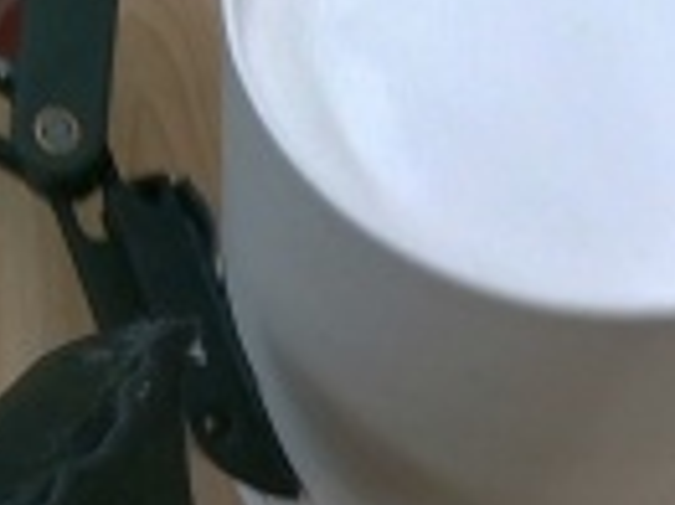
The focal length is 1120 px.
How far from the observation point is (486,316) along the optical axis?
0.293ft

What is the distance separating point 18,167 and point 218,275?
0.084ft

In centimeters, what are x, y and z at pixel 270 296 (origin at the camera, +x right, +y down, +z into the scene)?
(-0.5, 0.4, 9.7)

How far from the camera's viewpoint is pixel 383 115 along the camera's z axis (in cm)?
9.4

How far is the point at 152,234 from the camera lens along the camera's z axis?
131 millimetres

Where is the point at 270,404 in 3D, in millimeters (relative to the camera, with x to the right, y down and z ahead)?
(-7, 17, 127)

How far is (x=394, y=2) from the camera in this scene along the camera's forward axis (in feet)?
0.324

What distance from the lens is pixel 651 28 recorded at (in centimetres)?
9.7

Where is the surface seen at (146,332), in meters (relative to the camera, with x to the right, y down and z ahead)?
(-0.015, 0.007, 0.094)

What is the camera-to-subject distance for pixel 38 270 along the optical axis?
12.22 inches

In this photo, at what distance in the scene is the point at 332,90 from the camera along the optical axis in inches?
3.76

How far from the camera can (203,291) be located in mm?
131

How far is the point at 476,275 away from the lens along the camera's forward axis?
8.8 cm

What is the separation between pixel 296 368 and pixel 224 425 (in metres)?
0.027
